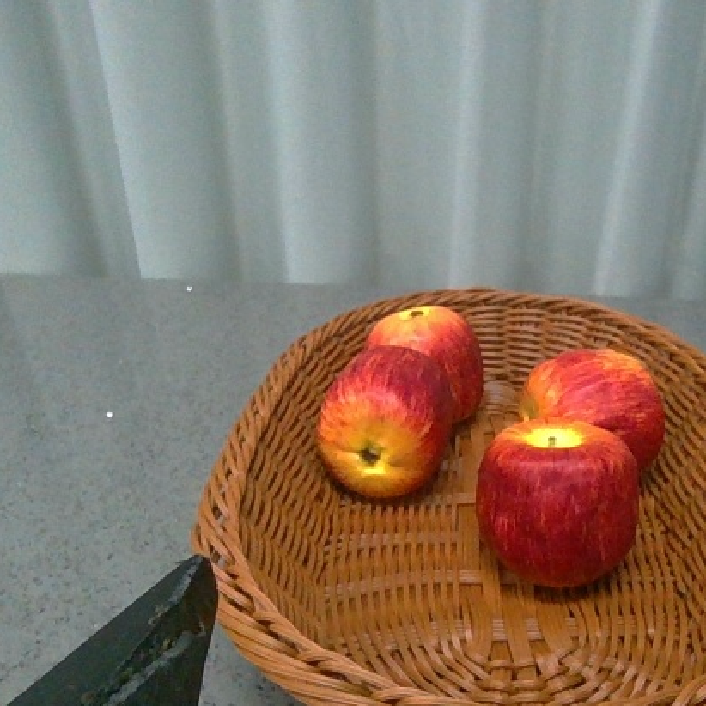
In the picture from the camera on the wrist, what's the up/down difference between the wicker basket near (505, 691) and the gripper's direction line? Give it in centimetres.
down by 13.7 cm

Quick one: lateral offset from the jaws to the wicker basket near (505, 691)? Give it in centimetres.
right by 1.8 cm

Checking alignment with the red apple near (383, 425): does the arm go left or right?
left

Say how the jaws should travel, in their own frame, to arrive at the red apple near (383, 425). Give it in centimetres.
left by 3.0 cm, then down by 9.0 cm, then forward by 19.6 cm

